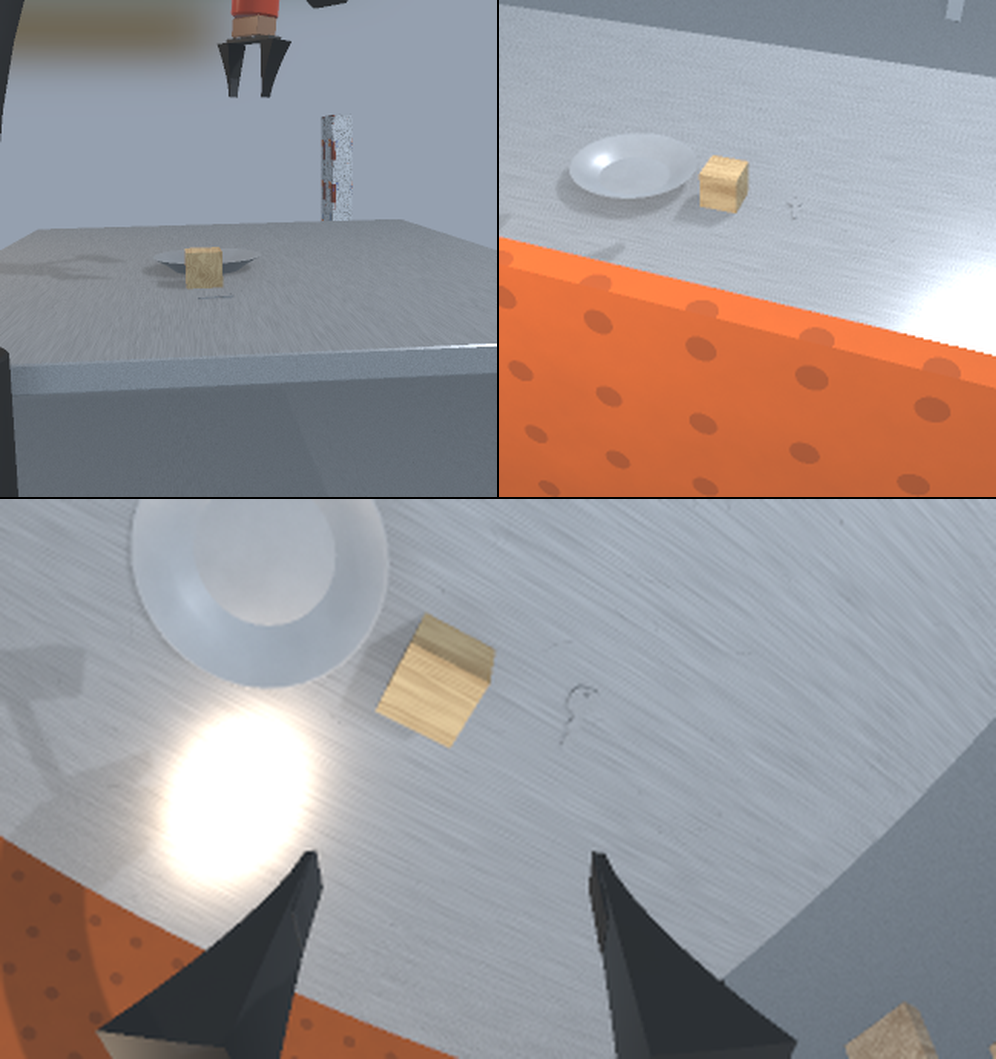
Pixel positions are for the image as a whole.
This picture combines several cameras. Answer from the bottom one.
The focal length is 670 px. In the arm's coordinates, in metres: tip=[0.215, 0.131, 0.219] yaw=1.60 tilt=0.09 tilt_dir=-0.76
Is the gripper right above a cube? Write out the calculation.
Cube: at (437, 682)
Where the gripper would land: (505, 579)
Offset right in the image ≈ -0.034 m
Offset up in the image ≈ -0.046 m
Image right, in the arm's axes = (cos(yaw), sin(yaw)) = (cos(1.60), sin(1.60)) = (-0.029, 1.000)
Image up, in the arm's axes = (-sin(yaw), cos(yaw)) = (-1.000, -0.029)
Move = offset right × image right + offset up × image up = -0.034 × (-0.029, 1.000) + (-0.046) × (-1.000, -0.029) = (0.047, -0.033) m
New position = tip + move = (0.215, 0.131) + (0.047, -0.033) = (0.262, 0.098) m
Distance to move = √(0.047² + (-0.033)²) = 0.057 m
Lined up (within 0.02 m)? 0.057 ≥ 0.02, so no
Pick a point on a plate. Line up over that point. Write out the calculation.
Plate: at (260, 555)
Where the gripper would land: (505, 579)
Offset right in the image ≈ -0.151 m
Offset up in the image ≈ 0.018 m
Image right, in the arm's axes = (cos(yaw), sin(yaw)) = (cos(1.60), sin(1.60)) = (-0.029, 1.000)
Image up, in the arm's axes = (-sin(yaw), cos(yaw)) = (-1.000, -0.029)
Move = offset right × image right + offset up × image up = -0.151 × (-0.029, 1.000) + 0.018 × (-1.000, -0.029) = (-0.014, -0.152) m
New position = tip + move = (0.215, 0.131) + (-0.014, -0.152) = (0.201, -0.021) m
Distance to move = √((-0.014)² + (-0.152)²) = 0.153 m
Lined up before moving (within 0.02 m)? 0.153 ≥ 0.02, so no
